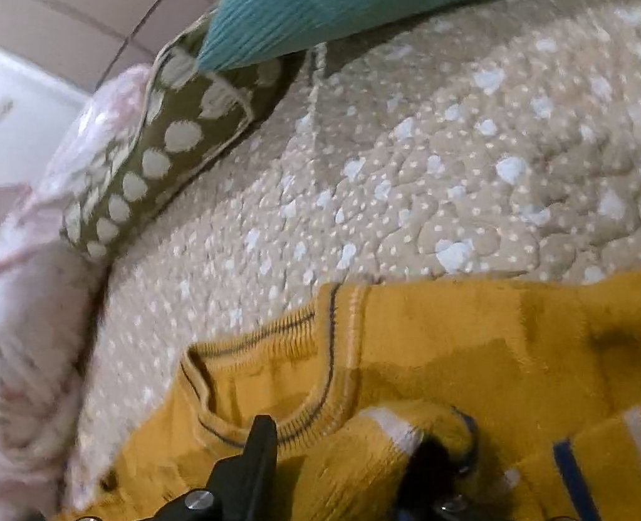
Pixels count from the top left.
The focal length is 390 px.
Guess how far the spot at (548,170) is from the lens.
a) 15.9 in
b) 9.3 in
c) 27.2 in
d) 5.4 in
d) 5.4 in
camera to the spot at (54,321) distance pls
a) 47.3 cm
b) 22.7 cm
a) 47.3 cm
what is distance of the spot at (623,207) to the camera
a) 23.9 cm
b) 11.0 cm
b) 11.0 cm
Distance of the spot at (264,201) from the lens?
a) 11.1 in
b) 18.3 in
a) 11.1 in
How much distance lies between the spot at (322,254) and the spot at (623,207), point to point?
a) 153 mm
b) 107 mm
a) 153 mm
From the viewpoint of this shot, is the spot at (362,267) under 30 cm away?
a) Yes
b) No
a) Yes
